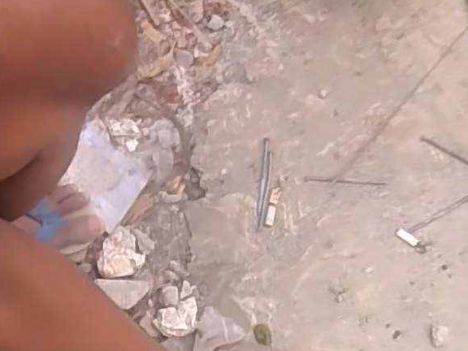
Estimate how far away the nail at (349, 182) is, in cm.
68.8
